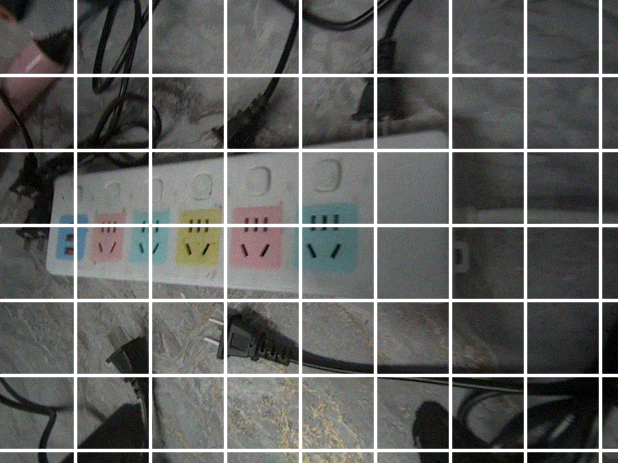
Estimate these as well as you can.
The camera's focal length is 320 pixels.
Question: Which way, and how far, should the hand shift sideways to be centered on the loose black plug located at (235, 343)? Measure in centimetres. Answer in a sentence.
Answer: In the left-right direction, the loose black plug located at (235, 343) is displaced from the claw by 3.1cm left.

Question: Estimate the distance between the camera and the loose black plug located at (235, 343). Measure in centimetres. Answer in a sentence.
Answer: The loose black plug located at (235, 343) sits 20.2cm from the camera.

